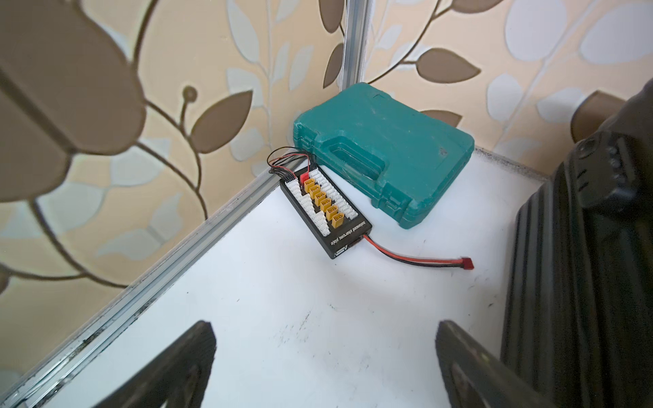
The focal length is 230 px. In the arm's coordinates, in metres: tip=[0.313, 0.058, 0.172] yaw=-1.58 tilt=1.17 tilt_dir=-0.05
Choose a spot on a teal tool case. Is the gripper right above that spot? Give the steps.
Teal tool case: pixel (391, 149)
Going straight down, the gripper lands at: (309, 373)
Offset right in the image ≈ 0.107 m
Offset up in the image ≈ 0.246 m
Image right, in the arm's axes = (cos(yaw), sin(yaw)) = (cos(-1.58), sin(-1.58)) = (-0.009, -1.000)
Image up, in the arm's axes = (-sin(yaw), cos(yaw)) = (1.000, -0.009)
Move = offset right * image right + offset up * image up = 0.107 * (-0.009, -1.000) + 0.246 * (1.000, -0.009) = (0.245, -0.109) m
Goal = tip + move = (0.313, 0.058) + (0.245, -0.109) = (0.558, -0.051) m
Distance to move = sqrt(0.245^2 + (-0.109)^2) = 0.268 m
Lined up (within 0.02 m)? 0.268 >= 0.02, so no
